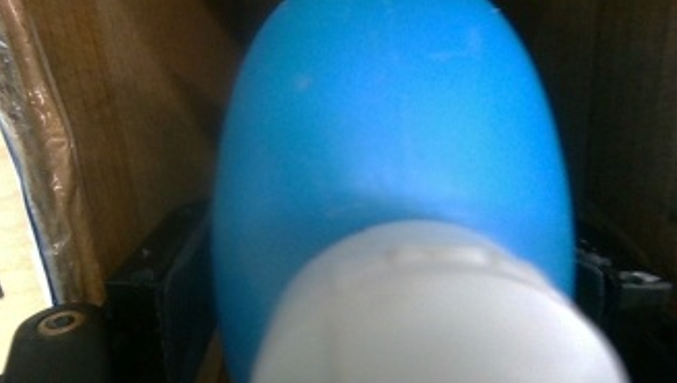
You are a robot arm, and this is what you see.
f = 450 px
The spot at pixel <75, 94> sits 64 mm from the camera.
The camera is separated from the spot at pixel <9, 137> by 61 mm.
The distance from the camera to the spot at pixel <110, 170> is 75 mm.
The camera is separated from the spot at pixel <61, 214> by 65 mm.
Seen from the camera, the spot at pixel <615, 15> lies at a depth of 82 mm.
Straight-line distance, the spot at pixel <9, 137> to the spot at pixel <110, 170>: 17 mm.
Along the camera's viewing axis, the spot at pixel <96, 104> is 75 mm out.
